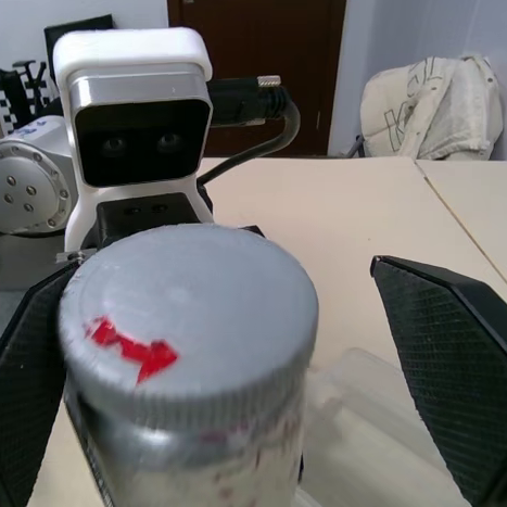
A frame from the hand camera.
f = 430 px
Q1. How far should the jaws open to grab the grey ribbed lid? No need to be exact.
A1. Around 44 millimeters

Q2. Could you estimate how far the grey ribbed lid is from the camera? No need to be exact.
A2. Around 77 millimeters

